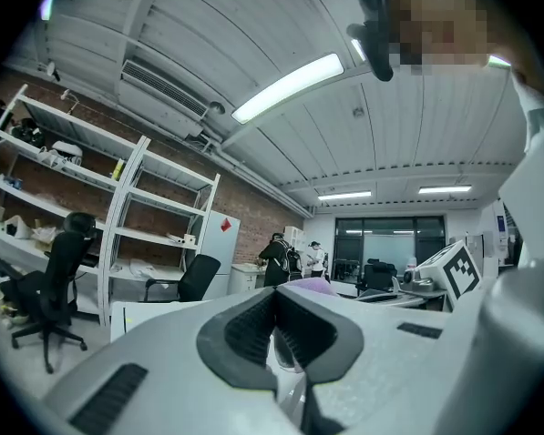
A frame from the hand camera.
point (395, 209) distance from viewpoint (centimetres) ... 352.5
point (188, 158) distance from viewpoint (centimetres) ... 212.6
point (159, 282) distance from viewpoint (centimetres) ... 107.7
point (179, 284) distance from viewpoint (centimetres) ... 119.4
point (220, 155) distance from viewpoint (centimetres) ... 222.1
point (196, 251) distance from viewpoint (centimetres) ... 156.8
